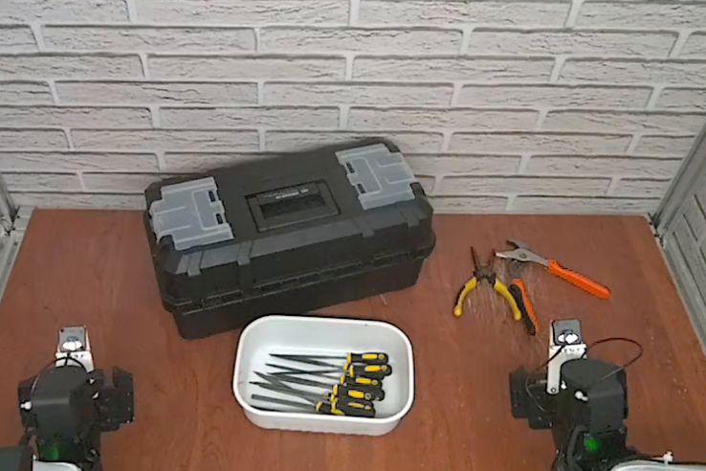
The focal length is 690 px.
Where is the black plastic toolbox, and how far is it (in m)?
(341, 224), 0.980 m
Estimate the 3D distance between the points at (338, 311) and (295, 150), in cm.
28.4
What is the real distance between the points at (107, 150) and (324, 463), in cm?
63.5
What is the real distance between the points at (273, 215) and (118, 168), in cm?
35.8
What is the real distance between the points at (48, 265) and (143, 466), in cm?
42.5
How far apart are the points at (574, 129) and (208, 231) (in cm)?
62.4
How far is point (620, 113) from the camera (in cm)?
110.7
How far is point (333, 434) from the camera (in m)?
0.958
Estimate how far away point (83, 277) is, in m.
1.151
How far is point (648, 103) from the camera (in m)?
1.099
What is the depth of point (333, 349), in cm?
104.4
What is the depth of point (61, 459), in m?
0.750
